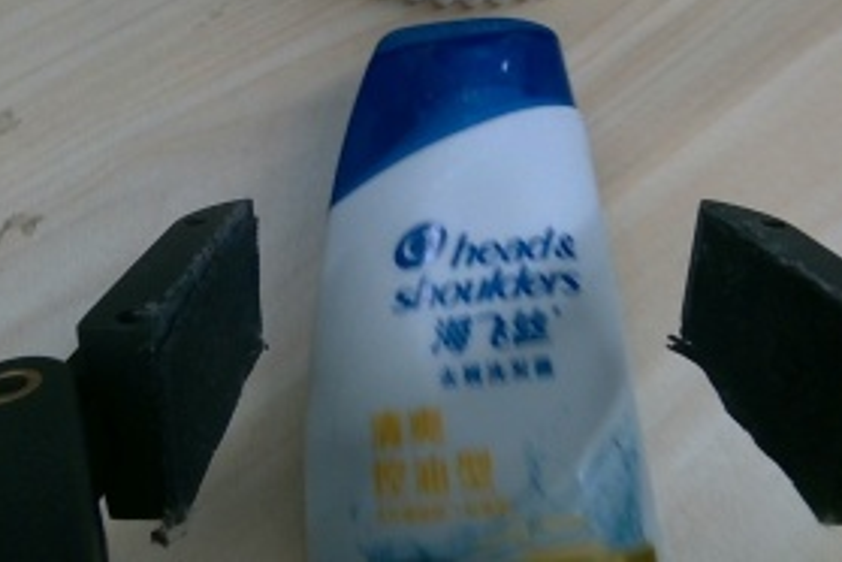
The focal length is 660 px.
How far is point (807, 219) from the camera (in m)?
0.159
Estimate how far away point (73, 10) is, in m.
0.166
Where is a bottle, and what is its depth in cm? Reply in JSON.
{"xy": [475, 448], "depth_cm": 10.4}
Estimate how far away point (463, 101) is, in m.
0.124
